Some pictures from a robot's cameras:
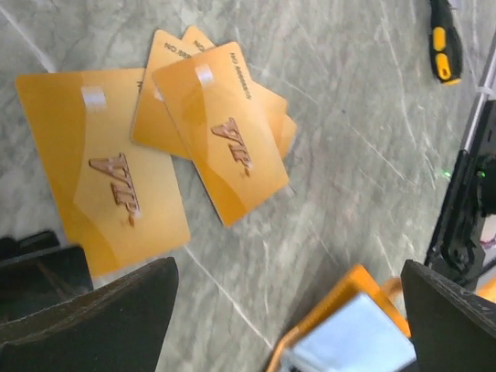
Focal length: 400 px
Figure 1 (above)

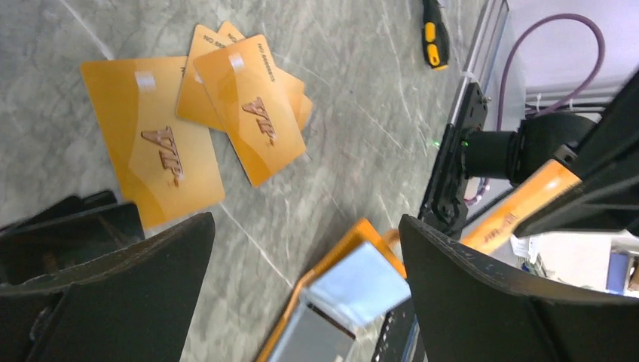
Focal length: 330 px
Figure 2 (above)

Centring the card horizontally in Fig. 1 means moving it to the right.
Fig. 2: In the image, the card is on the left.
